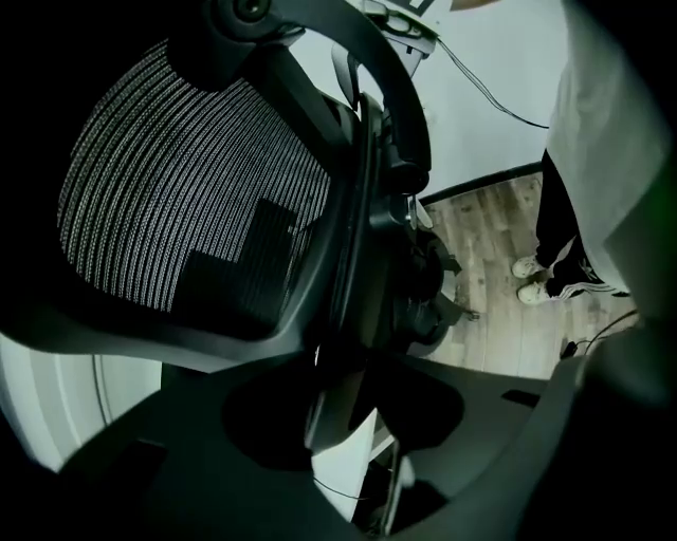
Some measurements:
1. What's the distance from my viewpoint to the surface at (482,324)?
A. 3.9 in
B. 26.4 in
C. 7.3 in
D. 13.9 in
B. 26.4 in
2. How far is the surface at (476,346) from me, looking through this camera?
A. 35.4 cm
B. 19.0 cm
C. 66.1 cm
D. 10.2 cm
C. 66.1 cm
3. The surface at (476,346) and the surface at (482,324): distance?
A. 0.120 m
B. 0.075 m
A. 0.120 m
